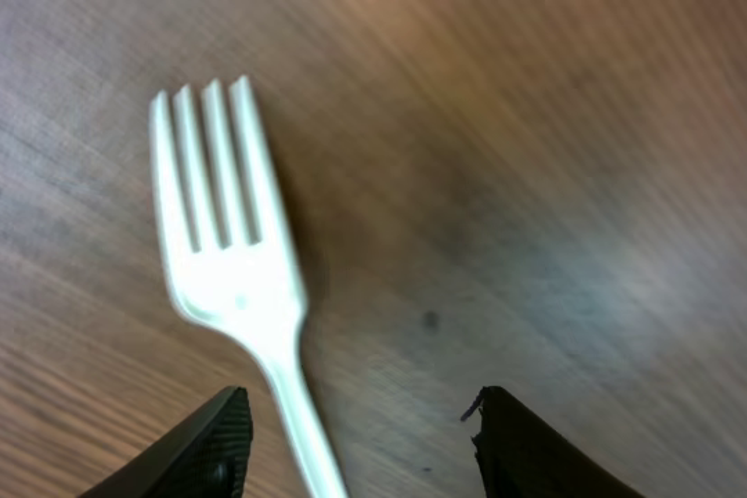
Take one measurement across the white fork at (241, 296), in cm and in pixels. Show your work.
Physical size: about 3.4 cm
Edge pixels: (178, 313), (300, 281)
Size in the image = sqrt((300 - 178)^2 + (313 - 281)^2) = 126 px
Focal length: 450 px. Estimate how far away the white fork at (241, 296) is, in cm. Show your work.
Depth = focal length * physical size / size in the image = 450 * 3.4 / 126 = 12.1 cm
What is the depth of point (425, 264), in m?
0.12
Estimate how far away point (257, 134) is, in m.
0.10
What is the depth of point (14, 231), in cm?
10.7
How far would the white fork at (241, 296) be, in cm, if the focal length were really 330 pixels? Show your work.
Depth = focal length * physical size / size in the image = 330 * 3.4 / 126 = 8.9 cm
